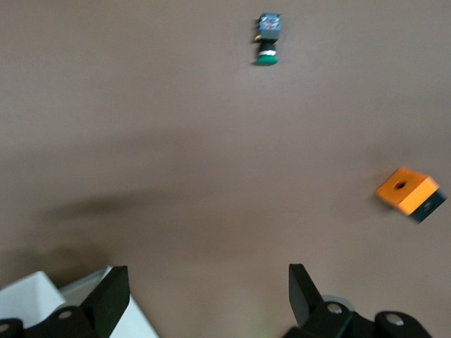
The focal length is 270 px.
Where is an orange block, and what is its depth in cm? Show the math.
Location: (409, 193)
Edges: (397, 208), (429, 176)
Size in the image = √((429 − 397)² + (208 − 176)²) = 45 px
Real size ≈ 8.1 cm
Depth = focal length × real size / size in the image = 270 × 8.1 / 45 = 48.6 cm
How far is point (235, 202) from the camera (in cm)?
56.7
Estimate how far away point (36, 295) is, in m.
0.41
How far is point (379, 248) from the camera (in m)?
0.62
